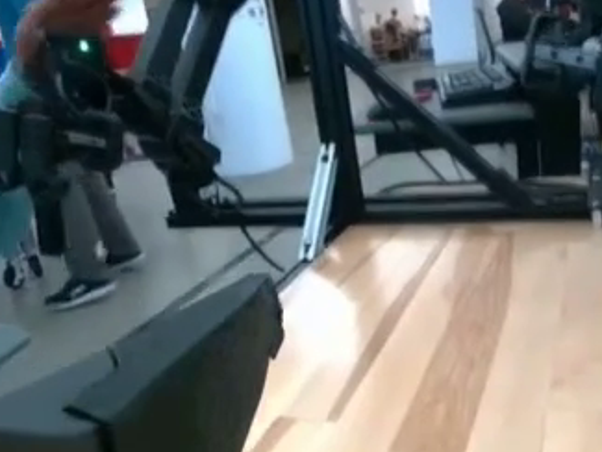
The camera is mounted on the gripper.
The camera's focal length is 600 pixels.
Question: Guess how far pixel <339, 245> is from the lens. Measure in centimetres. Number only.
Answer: 71.9

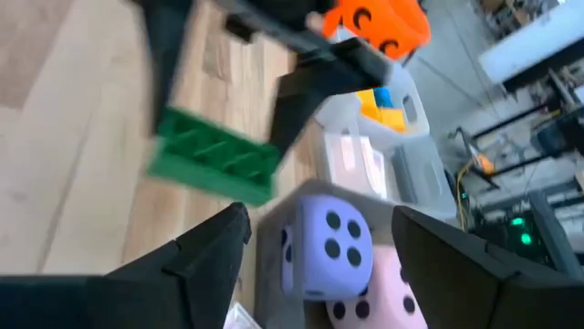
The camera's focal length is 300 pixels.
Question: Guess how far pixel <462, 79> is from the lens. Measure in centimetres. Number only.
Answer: 411.8

